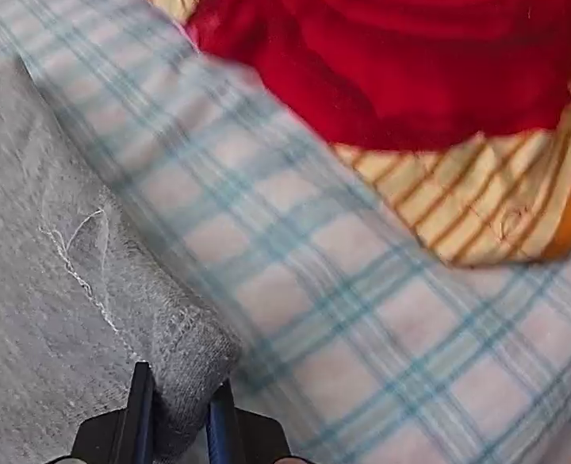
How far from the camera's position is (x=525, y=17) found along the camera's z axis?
16.4 cm

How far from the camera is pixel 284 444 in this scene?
89 millimetres

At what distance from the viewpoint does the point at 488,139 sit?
162 millimetres

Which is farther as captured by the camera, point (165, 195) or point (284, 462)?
point (165, 195)

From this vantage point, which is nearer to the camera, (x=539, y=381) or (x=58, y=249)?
(x=539, y=381)

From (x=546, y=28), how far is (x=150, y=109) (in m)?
0.179

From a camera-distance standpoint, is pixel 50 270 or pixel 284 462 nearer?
pixel 284 462

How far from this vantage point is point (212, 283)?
6.10 inches

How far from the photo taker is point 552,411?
12.2 centimetres

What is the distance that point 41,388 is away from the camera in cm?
13.6

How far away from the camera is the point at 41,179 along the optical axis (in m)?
0.188

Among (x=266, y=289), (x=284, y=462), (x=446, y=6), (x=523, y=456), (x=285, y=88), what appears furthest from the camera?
(x=285, y=88)

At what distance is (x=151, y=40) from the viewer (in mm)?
251

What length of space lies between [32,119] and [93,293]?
0.354 feet

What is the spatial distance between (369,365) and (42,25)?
0.945 feet

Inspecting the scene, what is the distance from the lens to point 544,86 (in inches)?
6.35

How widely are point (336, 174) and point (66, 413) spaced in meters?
0.124

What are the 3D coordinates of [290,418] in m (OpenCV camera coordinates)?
(0.003, 0.050, 0.126)

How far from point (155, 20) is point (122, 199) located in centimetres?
13.8

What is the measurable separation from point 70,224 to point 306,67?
0.115 metres

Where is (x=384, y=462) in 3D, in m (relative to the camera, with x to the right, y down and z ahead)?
(0.028, 0.058, 0.116)

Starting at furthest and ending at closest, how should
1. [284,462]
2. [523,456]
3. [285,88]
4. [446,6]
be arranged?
[285,88] > [446,6] > [523,456] > [284,462]

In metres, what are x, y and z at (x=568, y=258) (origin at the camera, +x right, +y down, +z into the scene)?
(0.099, 0.008, 0.150)
